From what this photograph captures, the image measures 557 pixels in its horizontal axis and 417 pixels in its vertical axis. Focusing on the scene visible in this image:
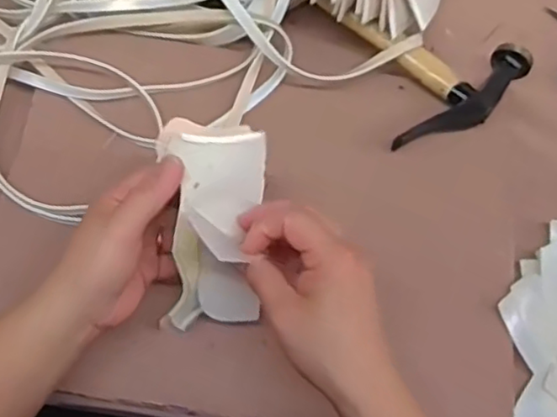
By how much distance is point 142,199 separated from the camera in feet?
1.256

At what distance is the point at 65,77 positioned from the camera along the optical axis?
20.57 inches

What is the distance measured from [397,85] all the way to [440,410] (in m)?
0.268

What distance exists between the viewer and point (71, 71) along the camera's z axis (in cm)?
52.4

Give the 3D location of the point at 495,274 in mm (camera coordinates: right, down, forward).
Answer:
(164, 50, 516)

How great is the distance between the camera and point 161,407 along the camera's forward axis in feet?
1.491

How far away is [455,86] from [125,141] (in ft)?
0.914

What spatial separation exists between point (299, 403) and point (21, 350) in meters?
0.192

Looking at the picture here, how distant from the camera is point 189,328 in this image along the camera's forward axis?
1.528 feet

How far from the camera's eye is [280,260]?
0.428 meters

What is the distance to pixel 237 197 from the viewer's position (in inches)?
16.31

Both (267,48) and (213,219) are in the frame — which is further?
(267,48)

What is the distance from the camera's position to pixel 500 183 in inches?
22.40

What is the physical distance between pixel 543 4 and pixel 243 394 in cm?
47.1

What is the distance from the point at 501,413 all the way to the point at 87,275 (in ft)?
1.007

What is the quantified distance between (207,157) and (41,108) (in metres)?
0.201

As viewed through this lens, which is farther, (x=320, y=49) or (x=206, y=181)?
(x=320, y=49)

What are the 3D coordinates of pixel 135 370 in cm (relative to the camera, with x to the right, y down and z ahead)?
(-10.3, 11.7, 45.9)

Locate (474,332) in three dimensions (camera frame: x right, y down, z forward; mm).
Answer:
(140, 89, 485)

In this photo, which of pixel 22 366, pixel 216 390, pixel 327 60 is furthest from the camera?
pixel 327 60

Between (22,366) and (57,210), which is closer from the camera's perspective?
(22,366)

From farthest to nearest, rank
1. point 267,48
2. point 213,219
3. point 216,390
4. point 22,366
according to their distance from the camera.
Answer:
point 267,48, point 216,390, point 213,219, point 22,366

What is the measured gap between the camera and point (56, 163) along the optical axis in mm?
501
